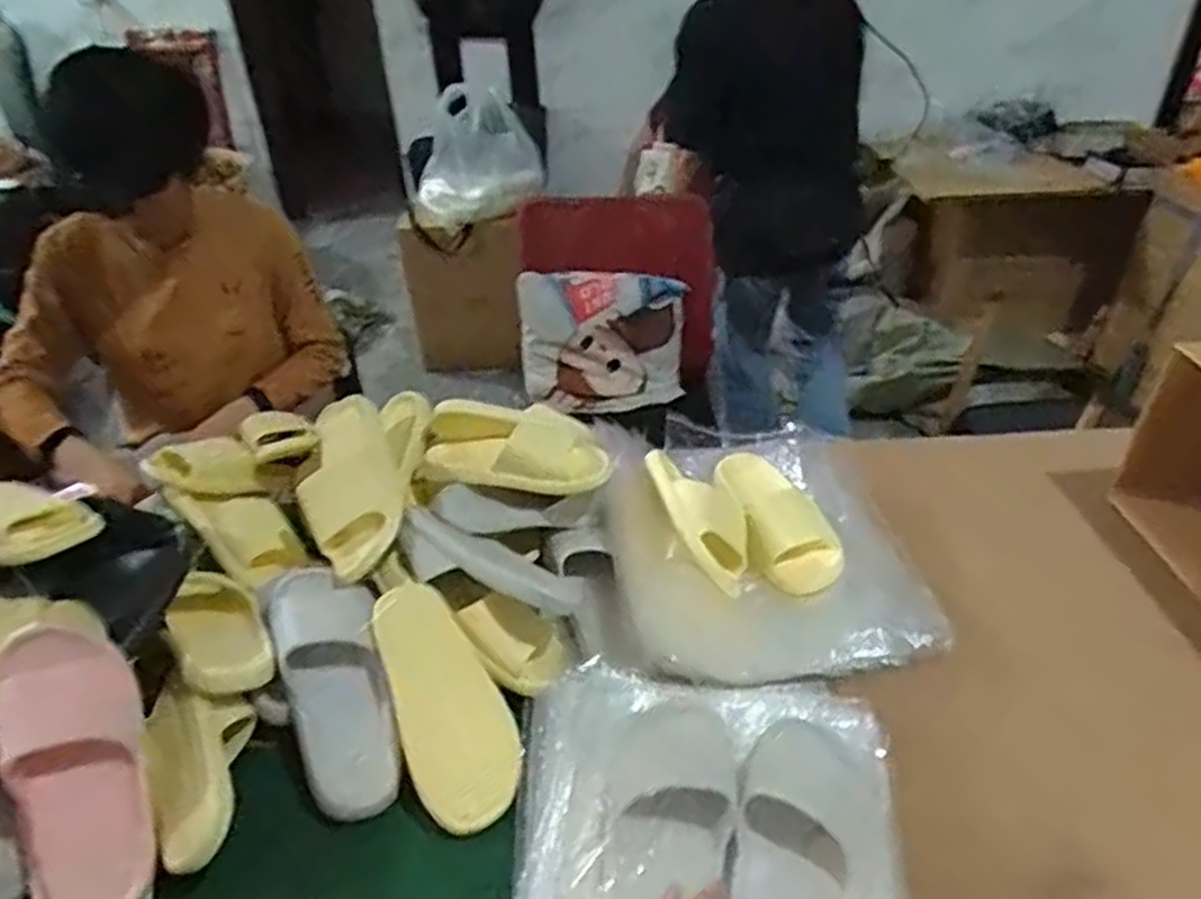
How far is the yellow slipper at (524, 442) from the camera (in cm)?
100.9
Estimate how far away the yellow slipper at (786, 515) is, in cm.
98.7
